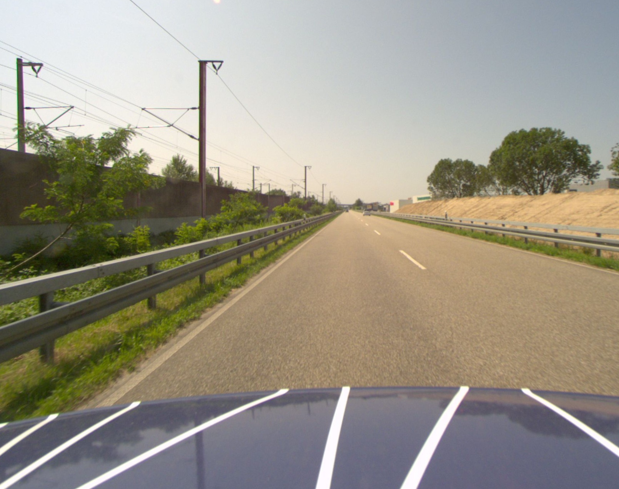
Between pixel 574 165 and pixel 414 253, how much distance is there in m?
40.6

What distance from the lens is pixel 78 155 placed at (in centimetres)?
824

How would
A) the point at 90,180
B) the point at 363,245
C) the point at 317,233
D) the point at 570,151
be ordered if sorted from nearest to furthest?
the point at 90,180, the point at 363,245, the point at 317,233, the point at 570,151

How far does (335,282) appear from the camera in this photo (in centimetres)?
811

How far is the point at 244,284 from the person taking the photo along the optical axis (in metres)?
8.10

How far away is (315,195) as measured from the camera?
76.6m

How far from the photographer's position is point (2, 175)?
10887mm

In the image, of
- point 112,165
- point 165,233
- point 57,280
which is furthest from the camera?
point 165,233

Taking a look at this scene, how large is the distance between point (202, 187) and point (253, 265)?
15.1 m

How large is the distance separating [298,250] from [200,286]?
22.7 ft

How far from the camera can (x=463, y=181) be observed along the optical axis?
64.4 meters

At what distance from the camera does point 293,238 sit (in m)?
19.5

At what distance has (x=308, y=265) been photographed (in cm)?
1064

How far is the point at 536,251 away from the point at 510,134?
37.7 metres

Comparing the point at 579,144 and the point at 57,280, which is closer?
the point at 57,280

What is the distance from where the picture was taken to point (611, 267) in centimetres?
883

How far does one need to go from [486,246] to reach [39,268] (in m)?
15.1

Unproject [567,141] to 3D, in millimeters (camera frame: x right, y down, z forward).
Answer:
(28042, -11062, 34127)

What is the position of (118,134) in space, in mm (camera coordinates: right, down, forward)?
(-5167, -3063, 10046)

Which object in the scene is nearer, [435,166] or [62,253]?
[62,253]

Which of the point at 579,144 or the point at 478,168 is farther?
the point at 478,168

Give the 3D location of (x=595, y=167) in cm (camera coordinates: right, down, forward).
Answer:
(3300, -872, 3612)

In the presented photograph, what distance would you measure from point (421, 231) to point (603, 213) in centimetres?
1078
